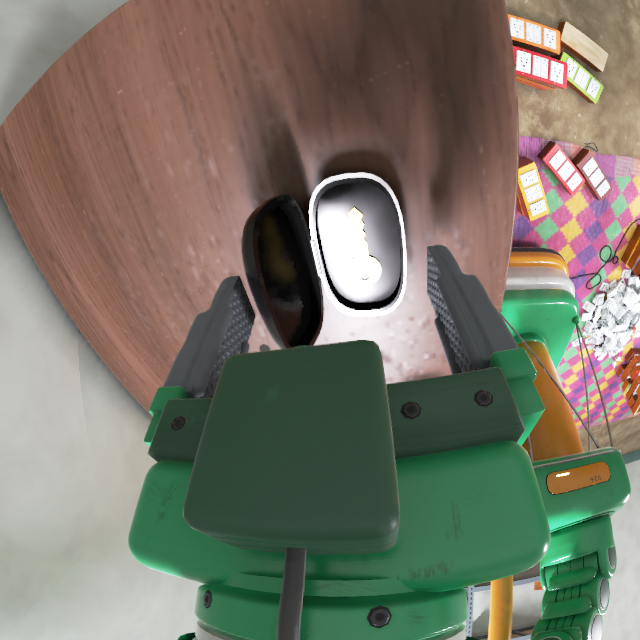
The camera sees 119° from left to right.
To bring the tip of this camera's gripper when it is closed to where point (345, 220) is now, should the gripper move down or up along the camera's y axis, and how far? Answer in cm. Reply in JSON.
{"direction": "up", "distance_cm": 3.8}

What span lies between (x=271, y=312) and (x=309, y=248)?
0.161ft

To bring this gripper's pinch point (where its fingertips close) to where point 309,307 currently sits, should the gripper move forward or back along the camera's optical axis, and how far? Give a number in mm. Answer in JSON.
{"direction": "forward", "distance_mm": 41}

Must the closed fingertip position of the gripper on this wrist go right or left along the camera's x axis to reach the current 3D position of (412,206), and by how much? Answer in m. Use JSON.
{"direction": "right", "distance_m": 0.045}

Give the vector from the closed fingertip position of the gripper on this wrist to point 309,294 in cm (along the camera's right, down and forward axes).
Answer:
(-1.4, 0.3, 3.8)

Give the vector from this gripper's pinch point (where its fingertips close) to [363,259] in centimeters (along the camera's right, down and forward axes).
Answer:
(1.9, -1.7, 2.7)

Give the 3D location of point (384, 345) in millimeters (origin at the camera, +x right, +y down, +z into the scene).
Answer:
(51, 20, 240)

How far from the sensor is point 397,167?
0.150 meters

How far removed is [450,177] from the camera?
0.148m

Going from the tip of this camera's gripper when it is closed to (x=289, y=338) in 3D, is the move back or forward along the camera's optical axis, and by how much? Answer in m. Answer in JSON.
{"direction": "forward", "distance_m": 0.023}

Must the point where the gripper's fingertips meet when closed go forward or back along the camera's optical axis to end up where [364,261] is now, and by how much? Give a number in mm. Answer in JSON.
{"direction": "forward", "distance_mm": 28}

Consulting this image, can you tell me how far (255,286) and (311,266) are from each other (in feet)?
0.172

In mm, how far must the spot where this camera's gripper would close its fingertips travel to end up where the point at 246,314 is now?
49

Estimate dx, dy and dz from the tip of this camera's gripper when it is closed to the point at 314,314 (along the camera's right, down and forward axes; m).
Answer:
(-0.011, 0.016, 0.042)

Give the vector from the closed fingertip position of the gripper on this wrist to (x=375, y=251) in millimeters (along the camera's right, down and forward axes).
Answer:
(26, -22, 24)

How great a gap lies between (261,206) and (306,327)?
0.089 meters

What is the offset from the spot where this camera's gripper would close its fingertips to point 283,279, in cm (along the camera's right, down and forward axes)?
(-2.8, -0.3, 1.0)

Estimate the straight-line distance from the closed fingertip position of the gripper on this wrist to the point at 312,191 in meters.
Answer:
0.057

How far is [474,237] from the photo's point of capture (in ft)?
0.552

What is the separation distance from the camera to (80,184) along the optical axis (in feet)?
0.577
